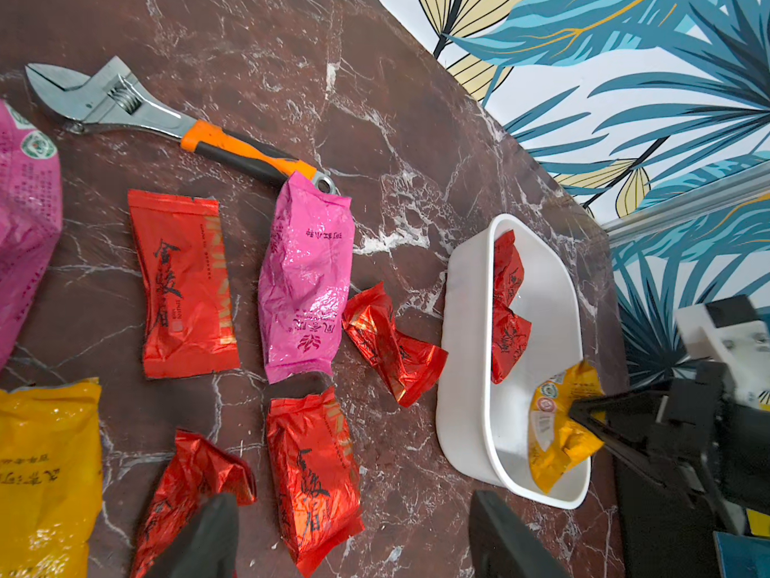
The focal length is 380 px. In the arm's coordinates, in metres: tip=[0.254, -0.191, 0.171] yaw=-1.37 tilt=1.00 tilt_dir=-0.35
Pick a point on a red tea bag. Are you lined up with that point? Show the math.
Red tea bag: pixel (407, 360)
Where the gripper would land if it went straight down: (186, 468)
Gap right in the picture ≈ 0.156 m
Gap up in the picture ≈ 0.066 m
Picture right, in the arm's axes = (cos(yaw), sin(yaw)) = (cos(-1.37), sin(-1.37)) = (0.199, -0.980)
Picture up, in the arm's axes = (-sin(yaw), cos(yaw)) = (0.980, 0.199)
Move = gap right × picture right + gap up × picture up = 0.156 × (0.199, -0.980) + 0.066 × (0.980, 0.199) = (0.096, -0.140) m
New position = tip + move = (0.254, -0.191) + (0.096, -0.140) = (0.350, -0.331) m
Distance to move = √(0.096² + (-0.140)²) = 0.170 m
Lined up (within 0.02 m)? 0.170 ≥ 0.02, so no
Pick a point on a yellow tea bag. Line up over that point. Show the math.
Yellow tea bag: pixel (562, 443)
Where the gripper would land if it went straight down: (186, 468)
Gap right in the picture ≈ 0.284 m
Gap up in the picture ≈ 0.007 m
Picture right, in the arm's axes = (cos(yaw), sin(yaw)) = (cos(-1.37), sin(-1.37)) = (0.199, -0.980)
Picture up, in the arm's axes = (-sin(yaw), cos(yaw)) = (0.980, 0.199)
Move = gap right × picture right + gap up × picture up = 0.284 × (0.199, -0.980) + 0.007 × (0.980, 0.199) = (0.063, -0.277) m
New position = tip + move = (0.254, -0.191) + (0.063, -0.277) = (0.317, -0.468) m
Distance to move = √(0.063² + (-0.277)²) = 0.284 m
Already lined up (within 0.02 m)? 0.284 ≥ 0.02, so no
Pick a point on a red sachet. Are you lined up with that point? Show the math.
Red sachet: pixel (190, 344)
Where the gripper would land if it went straight down: (186, 468)
Gap right in the picture ≈ 0.000 m
Gap up in the picture ≈ 0.063 m
Picture right, in the arm's axes = (cos(yaw), sin(yaw)) = (cos(-1.37), sin(-1.37)) = (0.199, -0.980)
Picture up, in the arm's axes = (-sin(yaw), cos(yaw)) = (0.980, 0.199)
Move = gap right × picture right + gap up × picture up = 0.000 × (0.199, -0.980) + 0.063 × (0.980, 0.199) = (0.062, 0.013) m
New position = tip + move = (0.254, -0.191) + (0.062, 0.013) = (0.316, -0.178) m
Distance to move = √(0.062² + 0.013²) = 0.063 m
Lined up (within 0.02 m)? 0.063 ≥ 0.02, so no
